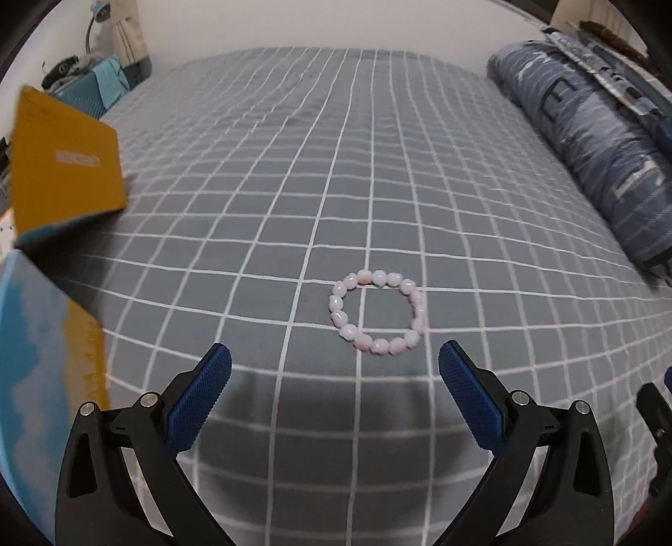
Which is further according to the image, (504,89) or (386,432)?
(504,89)

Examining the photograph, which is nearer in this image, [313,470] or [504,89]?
[313,470]

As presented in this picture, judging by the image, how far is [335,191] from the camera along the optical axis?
0.883 feet

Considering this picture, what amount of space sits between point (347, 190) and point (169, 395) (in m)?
0.254

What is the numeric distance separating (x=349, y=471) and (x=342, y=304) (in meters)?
0.114

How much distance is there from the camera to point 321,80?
53.0cm

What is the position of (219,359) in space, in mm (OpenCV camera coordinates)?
(-48, 35, 98)

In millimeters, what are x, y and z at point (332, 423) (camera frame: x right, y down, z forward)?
(-1, 90, 139)

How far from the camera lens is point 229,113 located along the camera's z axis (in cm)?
42.1

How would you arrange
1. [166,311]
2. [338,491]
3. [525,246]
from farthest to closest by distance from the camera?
1. [525,246]
2. [166,311]
3. [338,491]

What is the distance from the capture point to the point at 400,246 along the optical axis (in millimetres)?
225

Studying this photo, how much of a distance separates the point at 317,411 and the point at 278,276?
0.106 meters

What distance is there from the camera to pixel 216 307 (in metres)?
0.181

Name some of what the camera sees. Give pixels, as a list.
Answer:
- pink bead bracelet (378, 317)
- teal case (84, 101)

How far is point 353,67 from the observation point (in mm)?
575

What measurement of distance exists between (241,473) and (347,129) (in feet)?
1.460

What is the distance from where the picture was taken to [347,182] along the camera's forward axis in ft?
0.919

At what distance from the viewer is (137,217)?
239mm
